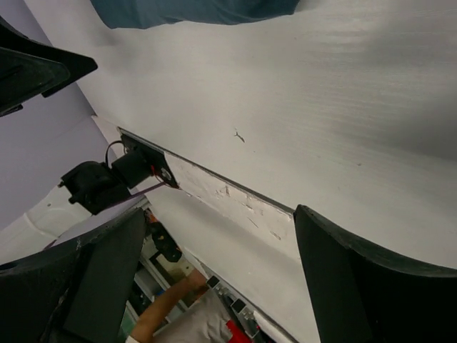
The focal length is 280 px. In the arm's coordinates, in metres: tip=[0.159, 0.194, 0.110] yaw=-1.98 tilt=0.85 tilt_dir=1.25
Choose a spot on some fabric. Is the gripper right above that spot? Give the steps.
Fabric: pixel (118, 13)
Going straight down, the gripper lands at: (323, 129)
Error right in the picture ≈ -0.220 m
Error up in the picture ≈ 0.009 m
Picture right, in the arm's axes = (cos(yaw), sin(yaw)) = (cos(-1.98), sin(-1.98)) = (-0.398, -0.917)
Picture up, in the arm's axes = (-sin(yaw), cos(yaw)) = (0.917, -0.398)
Move = error right × picture right + error up × picture up = -0.220 × (-0.398, -0.917) + 0.009 × (0.917, -0.398) = (0.096, 0.198) m
Target = tip + move = (0.159, 0.194) + (0.096, 0.198) = (0.255, 0.392) m
Length of the move = √(0.096² + 0.198²) = 0.220 m
Lined up (within 0.02 m)? 0.220 ≥ 0.02, so no
